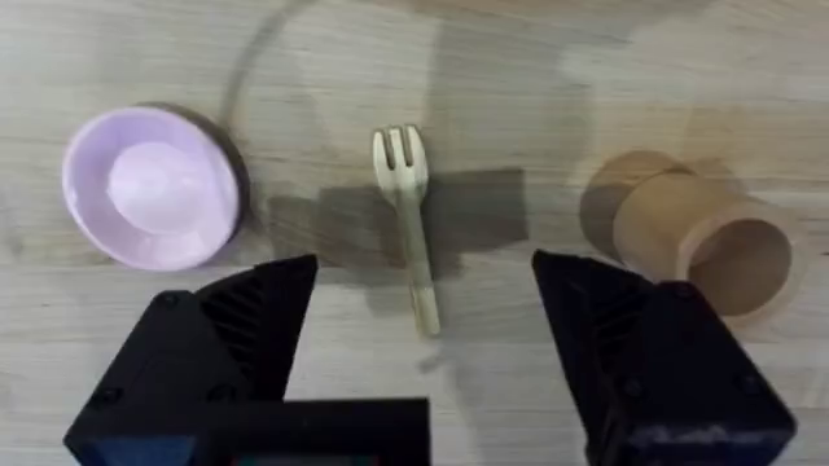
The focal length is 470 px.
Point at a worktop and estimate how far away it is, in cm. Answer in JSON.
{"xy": [520, 52], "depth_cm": 21.9}
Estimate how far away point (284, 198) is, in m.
0.236
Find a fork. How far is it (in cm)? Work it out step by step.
Position in the image: (408, 221)
Edges: (393, 125), (435, 336)
Size in pixels = sqrt((435 - 393)^2 + (336 - 125)^2) = 215 px
Physical size: about 11.4 cm
Distance = focal length * physical size / size in pixels = 470 * 11.4 / 215 = 24.9 cm
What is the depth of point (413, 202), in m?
0.237
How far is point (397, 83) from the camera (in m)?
0.221
